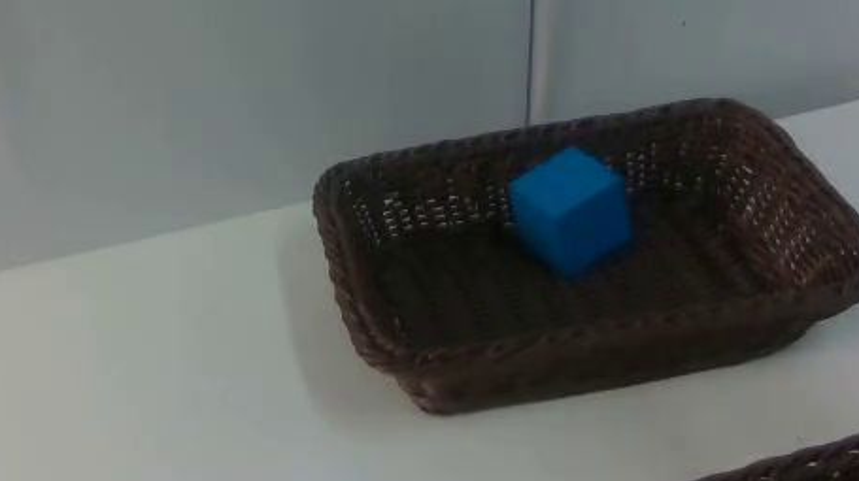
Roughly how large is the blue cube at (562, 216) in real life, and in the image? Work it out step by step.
True size ≈ 7.1 cm
Edges: (523, 242), (621, 179)
Size in the image = √((621 − 523)² + (242 − 179)²) = 117 px
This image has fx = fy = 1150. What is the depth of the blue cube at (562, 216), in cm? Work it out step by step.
Depth = focal length × true size / size in the image = 1150 × 7.1 / 117 = 69.8 cm
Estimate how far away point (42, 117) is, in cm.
72.7
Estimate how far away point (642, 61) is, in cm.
81.4
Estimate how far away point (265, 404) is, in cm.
68.0
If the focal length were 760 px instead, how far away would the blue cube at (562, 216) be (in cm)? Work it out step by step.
Depth = focal length × true size / size in the image = 760 × 7.1 / 117 = 46.1 cm
